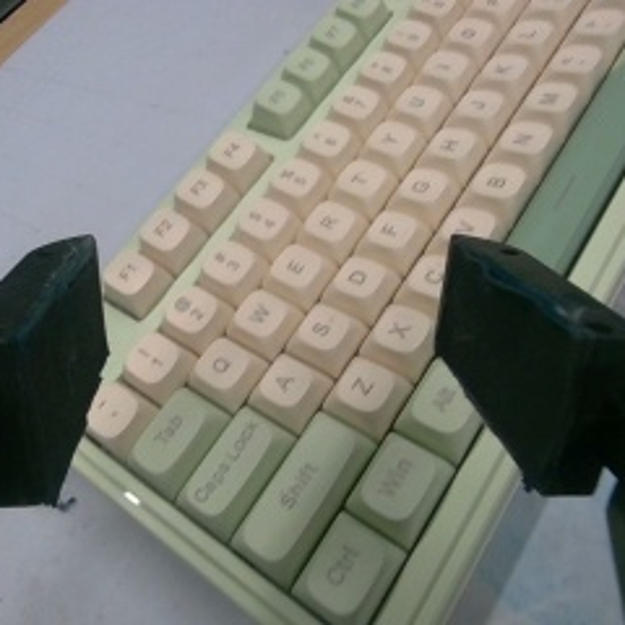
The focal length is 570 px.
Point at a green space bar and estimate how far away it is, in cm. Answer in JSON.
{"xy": [561, 212], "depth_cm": 15.6}
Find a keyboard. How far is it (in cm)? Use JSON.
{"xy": [483, 118], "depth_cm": 18.1}
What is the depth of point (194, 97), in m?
0.289
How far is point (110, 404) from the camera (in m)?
0.161
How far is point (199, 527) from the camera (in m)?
0.145
